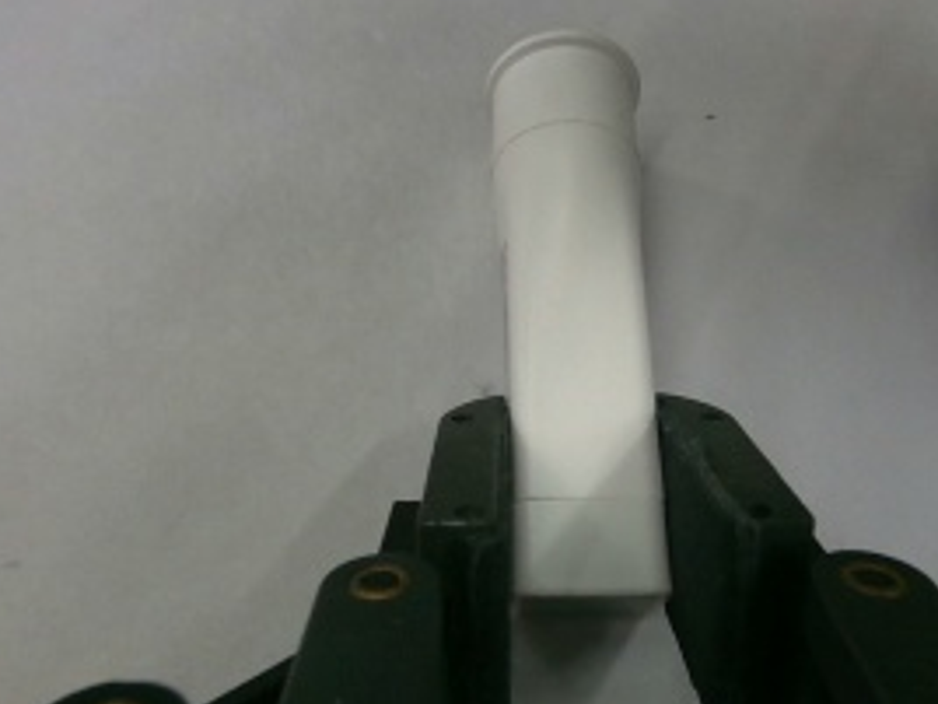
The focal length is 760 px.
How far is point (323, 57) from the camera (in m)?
0.155
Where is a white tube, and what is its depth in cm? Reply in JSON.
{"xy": [561, 82], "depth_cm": 10.8}
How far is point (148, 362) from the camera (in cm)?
12.3
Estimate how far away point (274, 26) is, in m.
0.158
